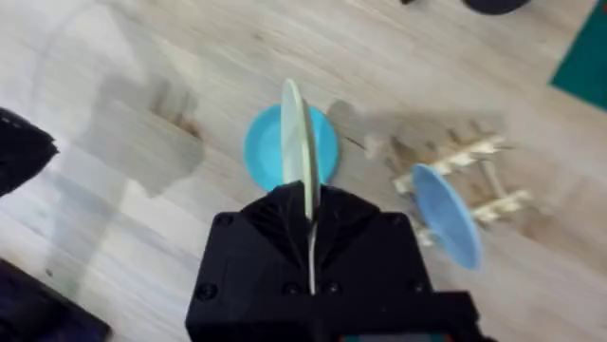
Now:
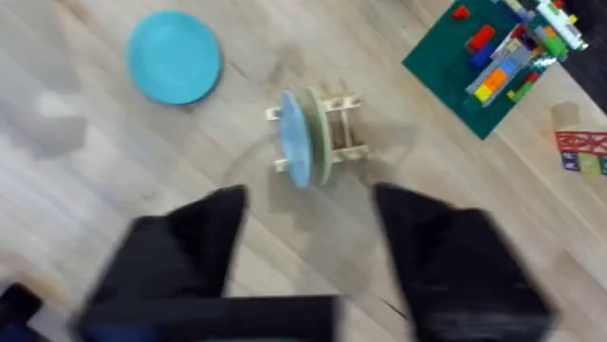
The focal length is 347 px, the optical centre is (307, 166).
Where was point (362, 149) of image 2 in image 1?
[522, 197]
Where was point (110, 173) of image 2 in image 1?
hidden
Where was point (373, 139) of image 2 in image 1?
[531, 180]
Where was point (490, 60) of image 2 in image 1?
out of view
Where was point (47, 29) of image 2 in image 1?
[172, 152]
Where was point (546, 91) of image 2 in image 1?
out of view
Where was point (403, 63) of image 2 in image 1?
[549, 83]
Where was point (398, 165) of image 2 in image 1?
[574, 206]
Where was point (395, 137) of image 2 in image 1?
[561, 173]
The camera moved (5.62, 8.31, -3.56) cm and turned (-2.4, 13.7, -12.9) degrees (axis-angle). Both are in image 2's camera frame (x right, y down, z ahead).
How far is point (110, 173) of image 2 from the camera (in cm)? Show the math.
Same point in image 1: hidden, so can't triangulate
Depth by eye ≈ 45.4 cm
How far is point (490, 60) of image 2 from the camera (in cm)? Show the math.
Same point in image 1: out of view, so can't triangulate
Depth by eye ≈ 46.2 cm
